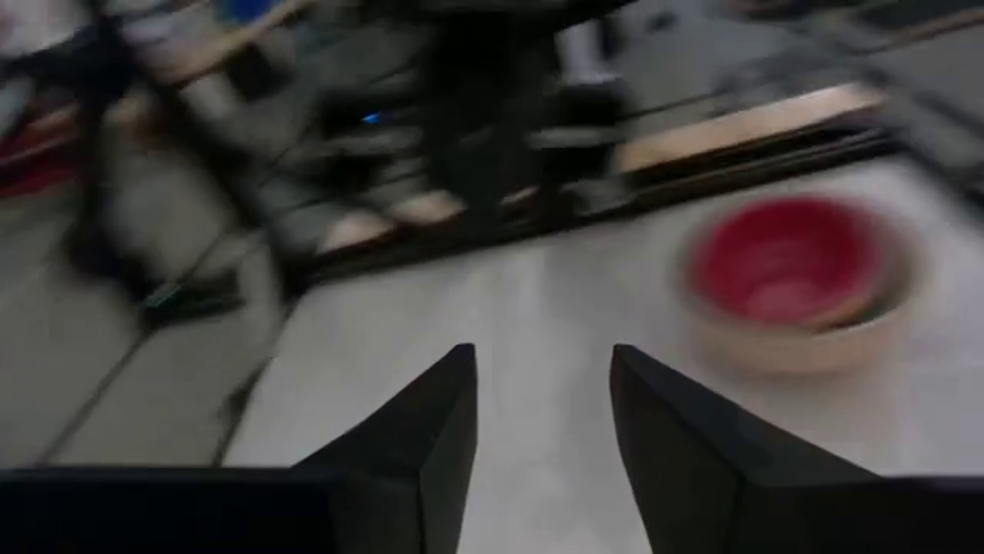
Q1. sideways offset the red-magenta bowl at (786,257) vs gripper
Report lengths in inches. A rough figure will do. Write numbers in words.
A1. right: eight inches

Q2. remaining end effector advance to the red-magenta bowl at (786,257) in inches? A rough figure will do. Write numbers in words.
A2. eleven inches

